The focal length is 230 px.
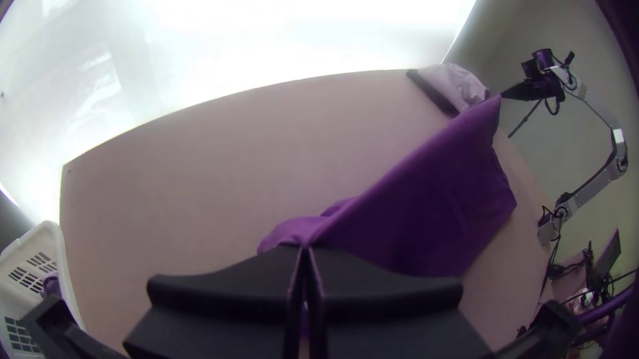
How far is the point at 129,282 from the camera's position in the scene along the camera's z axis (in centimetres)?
20.0

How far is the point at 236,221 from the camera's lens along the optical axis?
27.4 centimetres

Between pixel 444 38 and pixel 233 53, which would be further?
pixel 444 38

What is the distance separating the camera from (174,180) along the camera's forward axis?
28.5 centimetres

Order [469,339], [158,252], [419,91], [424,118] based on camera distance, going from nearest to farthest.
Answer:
[469,339], [158,252], [424,118], [419,91]

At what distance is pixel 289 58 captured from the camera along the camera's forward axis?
20.90 inches

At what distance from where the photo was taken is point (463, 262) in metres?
0.28

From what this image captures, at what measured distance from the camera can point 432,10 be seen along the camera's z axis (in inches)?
23.34

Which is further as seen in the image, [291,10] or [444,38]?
[444,38]

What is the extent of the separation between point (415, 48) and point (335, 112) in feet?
2.19

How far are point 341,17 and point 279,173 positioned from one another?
19.04 inches

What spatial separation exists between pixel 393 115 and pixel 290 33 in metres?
0.31

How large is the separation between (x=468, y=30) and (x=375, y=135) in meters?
1.05

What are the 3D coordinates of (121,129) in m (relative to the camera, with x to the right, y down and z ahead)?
(-0.420, -0.125, 0.396)

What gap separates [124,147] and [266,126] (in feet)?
0.82

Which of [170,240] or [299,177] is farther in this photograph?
[299,177]

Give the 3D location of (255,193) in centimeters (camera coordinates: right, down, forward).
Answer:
(-6.3, 1.2, 30.0)

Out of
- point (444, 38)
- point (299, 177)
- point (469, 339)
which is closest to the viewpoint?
point (469, 339)

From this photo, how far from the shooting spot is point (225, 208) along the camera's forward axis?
280mm

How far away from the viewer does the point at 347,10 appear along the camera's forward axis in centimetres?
48.2

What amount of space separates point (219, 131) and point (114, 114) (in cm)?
29.0

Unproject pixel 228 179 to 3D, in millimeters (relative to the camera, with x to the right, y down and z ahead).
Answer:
(-102, -6, 303)

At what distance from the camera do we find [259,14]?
1.281 feet
